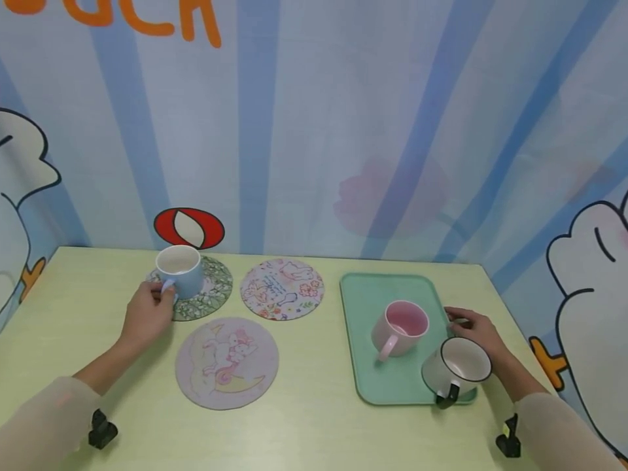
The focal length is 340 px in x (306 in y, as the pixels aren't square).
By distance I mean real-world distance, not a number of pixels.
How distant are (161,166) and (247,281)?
0.307m

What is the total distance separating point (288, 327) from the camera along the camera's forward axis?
655 millimetres

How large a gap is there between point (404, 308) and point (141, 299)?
45.9cm

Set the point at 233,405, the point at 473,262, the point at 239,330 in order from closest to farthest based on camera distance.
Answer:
1. the point at 233,405
2. the point at 239,330
3. the point at 473,262

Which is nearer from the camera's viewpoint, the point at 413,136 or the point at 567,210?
the point at 413,136

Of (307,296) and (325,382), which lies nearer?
(325,382)

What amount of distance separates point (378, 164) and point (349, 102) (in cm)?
14.1

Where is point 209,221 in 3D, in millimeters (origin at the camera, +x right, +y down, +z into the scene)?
(-214, -31, 688)

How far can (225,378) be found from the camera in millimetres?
564

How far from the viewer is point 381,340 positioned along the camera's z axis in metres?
0.653

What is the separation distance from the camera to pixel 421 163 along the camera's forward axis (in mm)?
629

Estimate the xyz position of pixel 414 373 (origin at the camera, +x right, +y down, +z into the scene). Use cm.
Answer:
(18.3, 27.8, 62.1)

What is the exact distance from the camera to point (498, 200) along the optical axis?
701mm

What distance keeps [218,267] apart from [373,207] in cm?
36.4

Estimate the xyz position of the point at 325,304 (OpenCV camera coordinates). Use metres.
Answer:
(0.024, 0.160, 0.711)

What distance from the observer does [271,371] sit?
58.7 centimetres

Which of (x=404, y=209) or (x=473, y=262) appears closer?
(x=404, y=209)

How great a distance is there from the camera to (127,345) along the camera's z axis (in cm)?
47.0

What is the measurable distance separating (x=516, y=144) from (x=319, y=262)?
1.536 feet

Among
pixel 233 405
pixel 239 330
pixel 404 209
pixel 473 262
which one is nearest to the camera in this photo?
pixel 233 405

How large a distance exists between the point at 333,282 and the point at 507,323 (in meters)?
0.378

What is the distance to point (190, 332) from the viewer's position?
614mm

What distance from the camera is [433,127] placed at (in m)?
0.579
